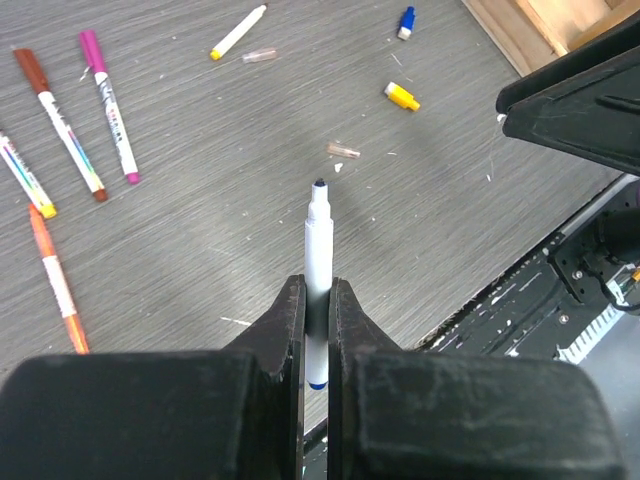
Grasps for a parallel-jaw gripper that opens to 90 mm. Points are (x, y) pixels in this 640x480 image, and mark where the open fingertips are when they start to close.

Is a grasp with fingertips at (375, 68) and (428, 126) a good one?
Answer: Yes

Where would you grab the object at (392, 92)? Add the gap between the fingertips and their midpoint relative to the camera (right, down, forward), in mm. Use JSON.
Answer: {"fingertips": [[394, 117], [403, 79]], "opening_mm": 50, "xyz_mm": [86, -156, 427]}

